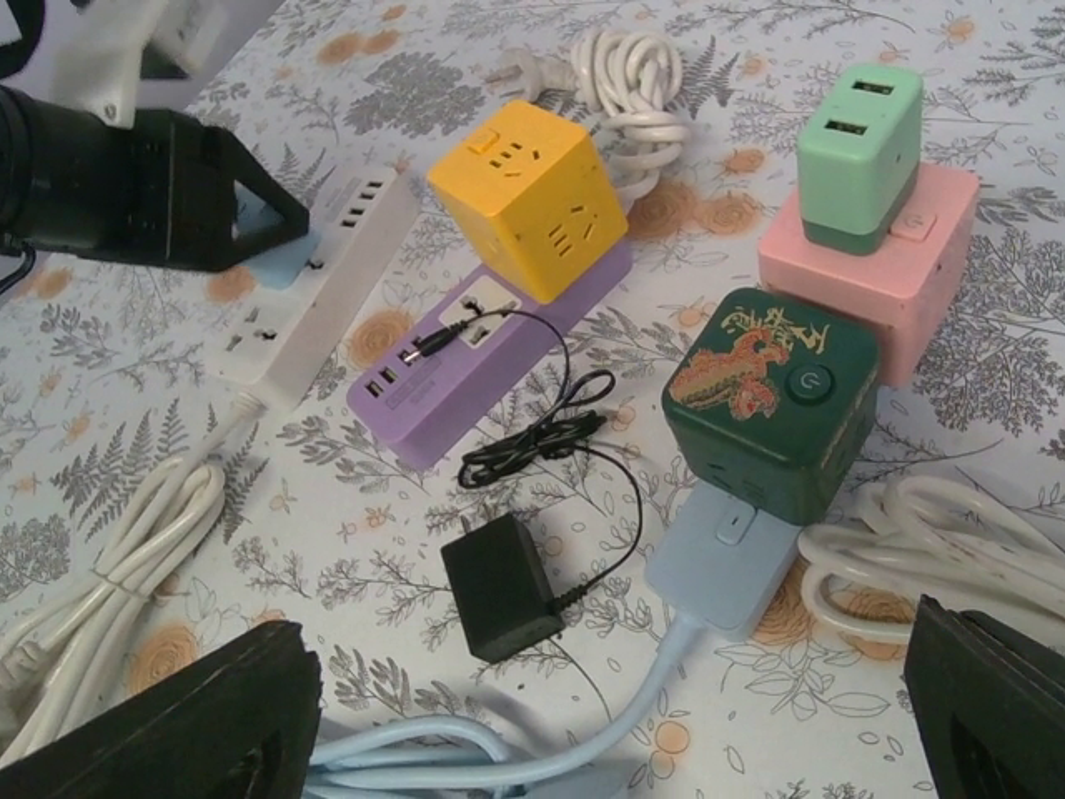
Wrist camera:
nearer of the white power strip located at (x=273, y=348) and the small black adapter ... the small black adapter
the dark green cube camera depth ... 23 cm
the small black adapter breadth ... 4 cm
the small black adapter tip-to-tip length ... 5 cm
